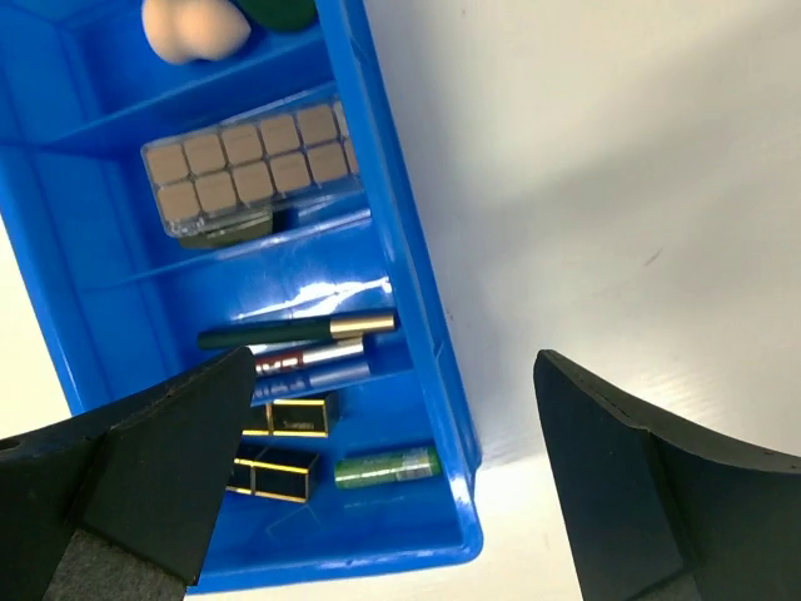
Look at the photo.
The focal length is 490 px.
Is the gripper lined up with the blue bin at (432, 415) to within 50 mm?

No

Along the approach direction, how far must the gripper still advance to reach the blue bin at (432, 415), in millimeters? A rough figure will do. Number only.

22

How far is the green tube at (386, 467) from my fingertips, in millimeters? A rough figure will do. Number only.

175

